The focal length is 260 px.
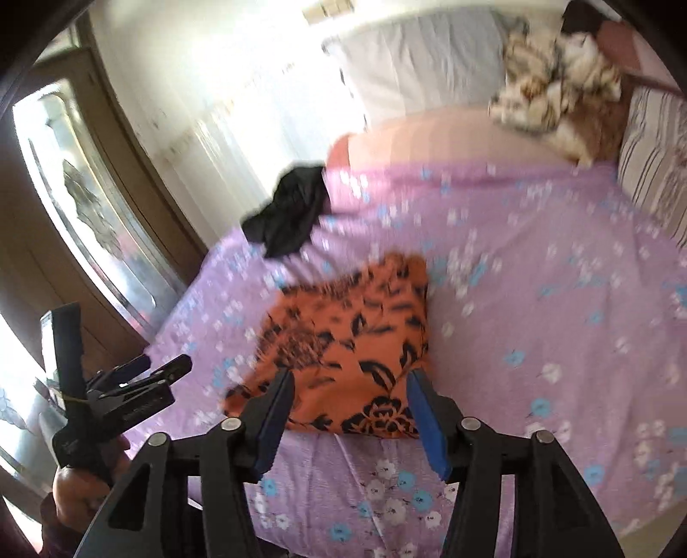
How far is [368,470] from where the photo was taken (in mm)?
221

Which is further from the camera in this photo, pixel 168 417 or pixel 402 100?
pixel 402 100

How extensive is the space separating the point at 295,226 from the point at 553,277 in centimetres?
61.7

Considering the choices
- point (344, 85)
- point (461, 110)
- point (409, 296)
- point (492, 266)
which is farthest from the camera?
point (344, 85)

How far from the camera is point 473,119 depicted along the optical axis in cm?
50.9

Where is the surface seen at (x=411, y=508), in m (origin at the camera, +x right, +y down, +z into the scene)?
(0.058, 0.188, 0.181)

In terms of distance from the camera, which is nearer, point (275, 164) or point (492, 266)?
point (492, 266)

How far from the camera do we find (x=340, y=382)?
0.861ft

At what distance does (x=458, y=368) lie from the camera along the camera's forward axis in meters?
0.28

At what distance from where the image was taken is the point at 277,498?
0.23 metres

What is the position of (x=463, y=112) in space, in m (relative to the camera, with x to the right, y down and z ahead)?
(0.317, -0.519, 0.532)

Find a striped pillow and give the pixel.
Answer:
(653, 163)

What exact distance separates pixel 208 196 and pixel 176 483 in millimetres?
1389

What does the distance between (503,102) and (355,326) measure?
2.225 feet

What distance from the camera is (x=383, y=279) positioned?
0.37m

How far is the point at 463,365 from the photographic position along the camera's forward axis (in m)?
0.27

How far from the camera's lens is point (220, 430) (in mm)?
70

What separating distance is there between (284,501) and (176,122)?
1.43 metres
